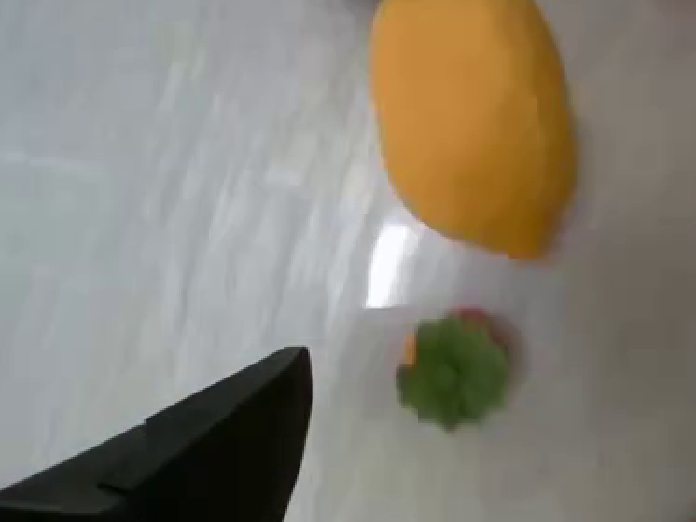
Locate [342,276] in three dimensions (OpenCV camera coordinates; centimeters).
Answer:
(-0.1, 0.5, 19.3)

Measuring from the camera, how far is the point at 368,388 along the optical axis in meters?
0.190

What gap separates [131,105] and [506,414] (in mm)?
157

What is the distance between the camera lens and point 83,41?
217 mm

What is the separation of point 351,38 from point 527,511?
0.157m

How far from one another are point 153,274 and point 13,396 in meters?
0.063

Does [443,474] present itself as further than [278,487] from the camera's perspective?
Yes

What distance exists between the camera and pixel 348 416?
19.1 cm

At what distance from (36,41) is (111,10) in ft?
0.091

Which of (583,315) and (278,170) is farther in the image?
(278,170)

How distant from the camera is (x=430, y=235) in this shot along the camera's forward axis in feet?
0.611

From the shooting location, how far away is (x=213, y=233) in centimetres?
20.4

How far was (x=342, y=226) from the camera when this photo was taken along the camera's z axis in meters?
0.193

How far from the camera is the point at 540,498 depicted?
0.575 feet

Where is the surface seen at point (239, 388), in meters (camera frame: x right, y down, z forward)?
(-0.015, 0.018, 0.089)

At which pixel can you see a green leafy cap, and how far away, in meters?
[452, 370], 0.173 meters

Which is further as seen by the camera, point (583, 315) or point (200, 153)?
point (200, 153)

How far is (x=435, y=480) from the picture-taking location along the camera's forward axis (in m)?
0.184
